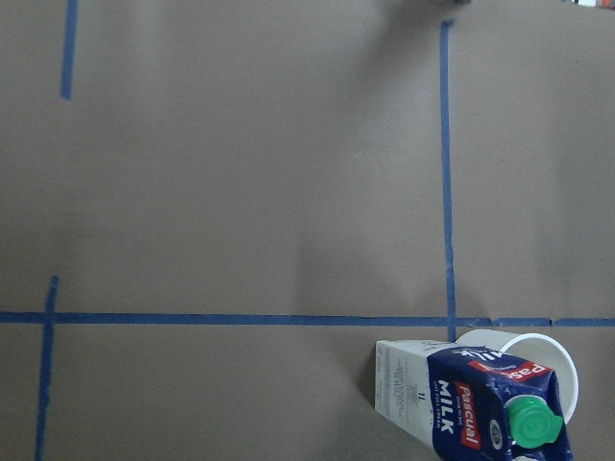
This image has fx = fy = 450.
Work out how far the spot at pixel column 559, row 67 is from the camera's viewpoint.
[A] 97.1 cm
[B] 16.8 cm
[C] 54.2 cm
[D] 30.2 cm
[C] 54.2 cm
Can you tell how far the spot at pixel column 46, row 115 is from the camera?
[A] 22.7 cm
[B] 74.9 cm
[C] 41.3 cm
[C] 41.3 cm
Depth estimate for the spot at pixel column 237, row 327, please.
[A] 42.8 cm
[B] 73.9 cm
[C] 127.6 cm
[A] 42.8 cm
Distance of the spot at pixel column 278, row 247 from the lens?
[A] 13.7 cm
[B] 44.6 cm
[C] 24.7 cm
[B] 44.6 cm
